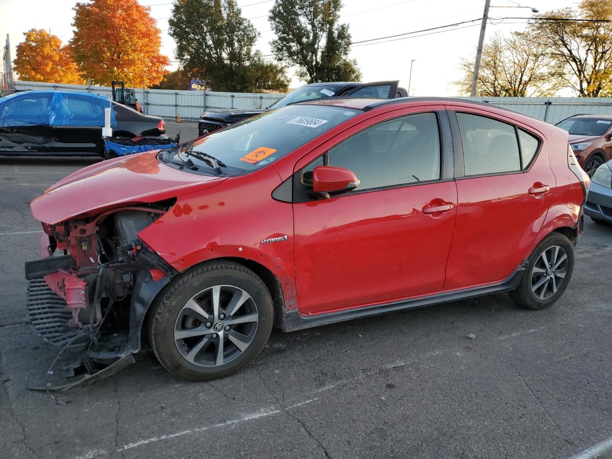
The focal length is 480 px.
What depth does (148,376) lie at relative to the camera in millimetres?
3033

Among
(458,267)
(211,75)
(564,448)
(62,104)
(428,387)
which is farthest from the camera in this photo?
(211,75)

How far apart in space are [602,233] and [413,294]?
5.61 m

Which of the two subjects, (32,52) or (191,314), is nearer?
(191,314)

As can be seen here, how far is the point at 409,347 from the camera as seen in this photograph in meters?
3.62

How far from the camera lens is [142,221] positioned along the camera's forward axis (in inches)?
110

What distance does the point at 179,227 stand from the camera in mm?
2727

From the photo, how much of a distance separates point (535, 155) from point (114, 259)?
3410 millimetres

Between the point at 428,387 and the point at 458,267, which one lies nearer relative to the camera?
the point at 428,387

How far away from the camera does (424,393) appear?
305cm

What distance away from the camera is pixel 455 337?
383cm

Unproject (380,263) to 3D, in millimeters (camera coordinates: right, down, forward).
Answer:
(519, 238, 3336)

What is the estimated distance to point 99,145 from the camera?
1069 centimetres

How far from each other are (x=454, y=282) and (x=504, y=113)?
1.50m

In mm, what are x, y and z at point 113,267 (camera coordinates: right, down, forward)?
(-1117, 223, 2770)

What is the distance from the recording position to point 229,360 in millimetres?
3012

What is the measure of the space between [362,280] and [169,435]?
1554mm

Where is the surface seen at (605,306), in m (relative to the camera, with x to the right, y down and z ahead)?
(2.88, 0.74, 4.60)

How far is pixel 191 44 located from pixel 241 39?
15.8ft

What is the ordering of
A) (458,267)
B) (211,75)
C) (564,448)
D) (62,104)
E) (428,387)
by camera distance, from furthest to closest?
(211,75)
(62,104)
(458,267)
(428,387)
(564,448)

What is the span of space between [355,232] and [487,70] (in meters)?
43.1

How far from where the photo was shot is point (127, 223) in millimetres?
2844

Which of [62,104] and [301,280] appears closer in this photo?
[301,280]
